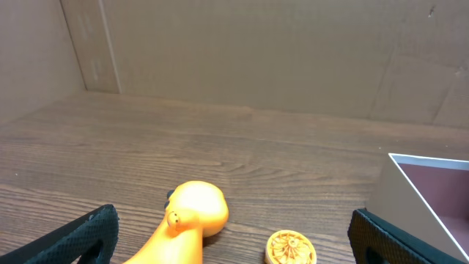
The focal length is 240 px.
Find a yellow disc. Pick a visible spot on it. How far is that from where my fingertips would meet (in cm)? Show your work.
Where the fingertips would meet: at (233, 217), depth ≈ 9.5 cm
Yellow disc: at (289, 246), depth ≈ 24.8 cm
Forward = object depth - fingertip depth = 24.8 - 9.5 = 15.3 cm
Right of the fingertips ≈ 5.7 cm
Down from the fingertips ≈ 8.5 cm
Distance = sqrt(forward^2 + right^2 + down^2) = sqrt(15.3^2 + 5.7^2 + 8.5^2) = 18.4 cm
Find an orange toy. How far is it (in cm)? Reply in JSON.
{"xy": [196, 215], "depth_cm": 23.2}
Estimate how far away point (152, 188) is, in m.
0.35
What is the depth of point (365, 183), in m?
0.38
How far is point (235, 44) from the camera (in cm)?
54.6
